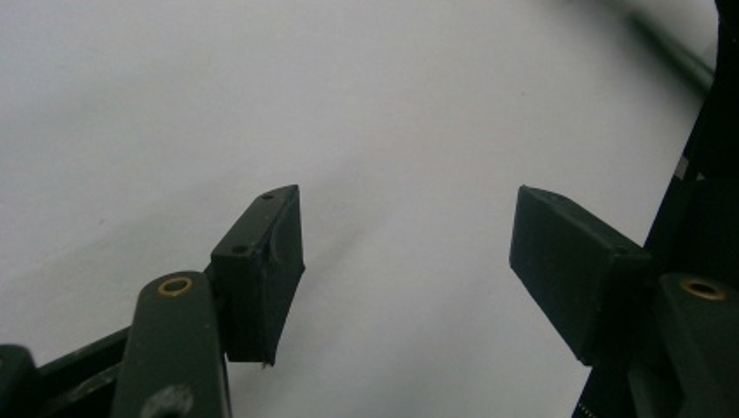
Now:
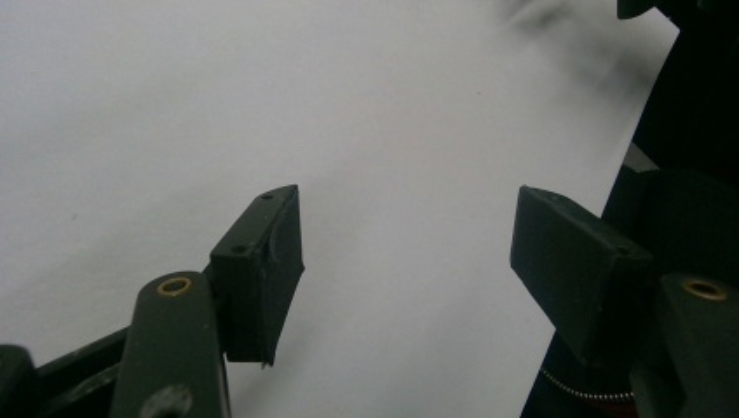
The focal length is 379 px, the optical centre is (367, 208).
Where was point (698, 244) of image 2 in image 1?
out of view
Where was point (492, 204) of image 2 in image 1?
hidden
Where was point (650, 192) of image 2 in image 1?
[700, 203]
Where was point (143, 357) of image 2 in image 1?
on the gripper
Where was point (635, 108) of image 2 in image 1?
[687, 111]
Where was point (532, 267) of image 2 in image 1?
on the gripper
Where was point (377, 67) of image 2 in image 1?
[415, 62]
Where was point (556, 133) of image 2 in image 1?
[603, 138]
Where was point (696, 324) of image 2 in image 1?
on the gripper
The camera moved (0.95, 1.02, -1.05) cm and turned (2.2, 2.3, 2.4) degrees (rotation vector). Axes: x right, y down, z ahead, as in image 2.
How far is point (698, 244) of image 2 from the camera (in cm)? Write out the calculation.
In image 1: out of view, so can't triangulate
Estimated depth ≈ 26.3 cm
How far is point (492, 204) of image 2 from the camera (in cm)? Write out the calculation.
In image 1: hidden, so can't triangulate
Estimated depth ≈ 21.4 cm
